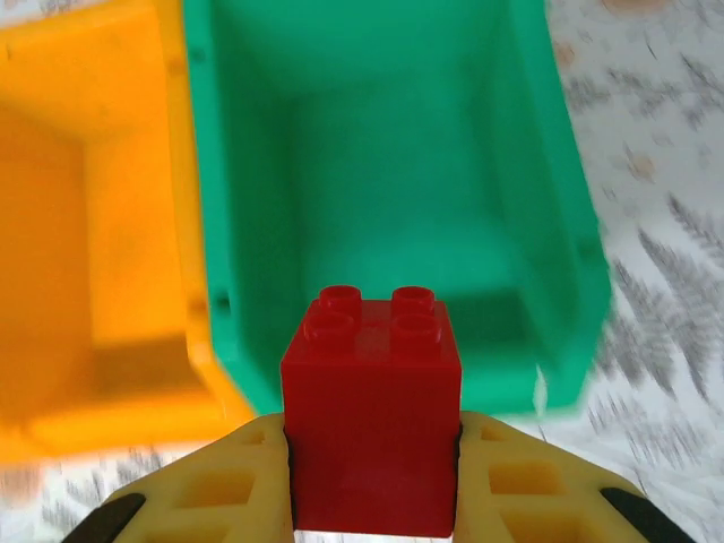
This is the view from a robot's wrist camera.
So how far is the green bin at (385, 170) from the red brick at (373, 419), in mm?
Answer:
160 mm
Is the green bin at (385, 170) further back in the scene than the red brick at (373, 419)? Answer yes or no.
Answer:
yes
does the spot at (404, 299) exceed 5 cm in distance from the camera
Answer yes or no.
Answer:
yes
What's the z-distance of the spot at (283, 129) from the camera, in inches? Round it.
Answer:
9 in
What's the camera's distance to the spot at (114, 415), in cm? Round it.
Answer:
18 cm
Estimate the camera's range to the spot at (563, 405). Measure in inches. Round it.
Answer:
6 in
